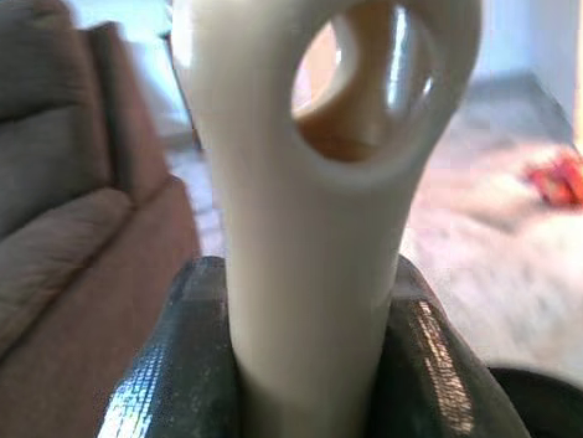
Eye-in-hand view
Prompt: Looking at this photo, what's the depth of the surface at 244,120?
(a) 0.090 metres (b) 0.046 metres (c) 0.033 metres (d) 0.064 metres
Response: d

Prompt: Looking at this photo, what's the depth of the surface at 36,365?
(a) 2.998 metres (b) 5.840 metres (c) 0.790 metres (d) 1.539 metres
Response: c

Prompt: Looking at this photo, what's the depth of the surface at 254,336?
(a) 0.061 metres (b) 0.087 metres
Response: a

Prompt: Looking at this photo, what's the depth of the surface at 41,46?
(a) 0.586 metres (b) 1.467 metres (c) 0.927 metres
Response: c

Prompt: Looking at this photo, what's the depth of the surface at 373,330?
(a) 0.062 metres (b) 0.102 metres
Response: a

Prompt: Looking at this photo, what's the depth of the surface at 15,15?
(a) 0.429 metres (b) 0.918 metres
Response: b

